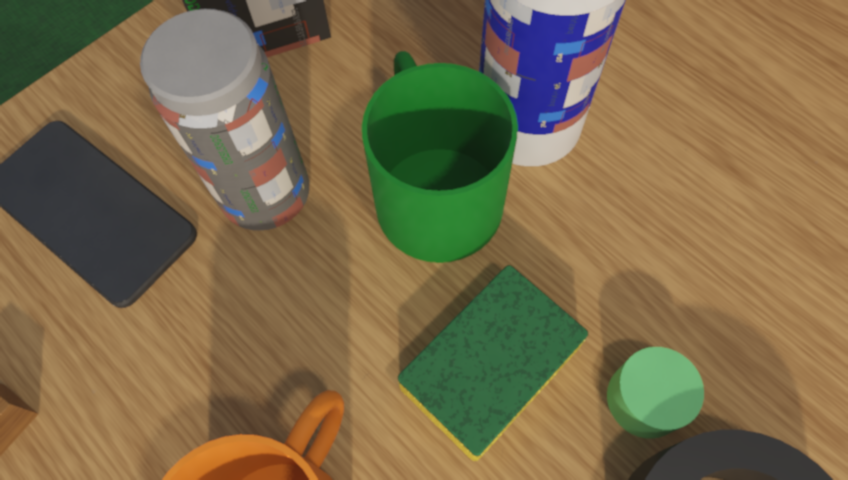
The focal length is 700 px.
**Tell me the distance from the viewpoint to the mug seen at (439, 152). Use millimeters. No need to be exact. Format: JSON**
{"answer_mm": 487}

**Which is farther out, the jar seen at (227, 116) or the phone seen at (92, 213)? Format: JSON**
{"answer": "phone"}

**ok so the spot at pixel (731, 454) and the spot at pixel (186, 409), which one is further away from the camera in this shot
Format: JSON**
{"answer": "spot at pixel (186, 409)"}

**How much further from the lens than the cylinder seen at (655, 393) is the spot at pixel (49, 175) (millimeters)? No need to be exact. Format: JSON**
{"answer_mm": 94}

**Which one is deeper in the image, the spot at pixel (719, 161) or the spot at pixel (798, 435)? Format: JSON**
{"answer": "spot at pixel (719, 161)"}

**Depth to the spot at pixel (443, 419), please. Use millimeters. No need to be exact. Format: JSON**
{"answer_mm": 389}

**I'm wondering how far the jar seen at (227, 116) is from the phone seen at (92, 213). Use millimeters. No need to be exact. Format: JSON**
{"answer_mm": 176}

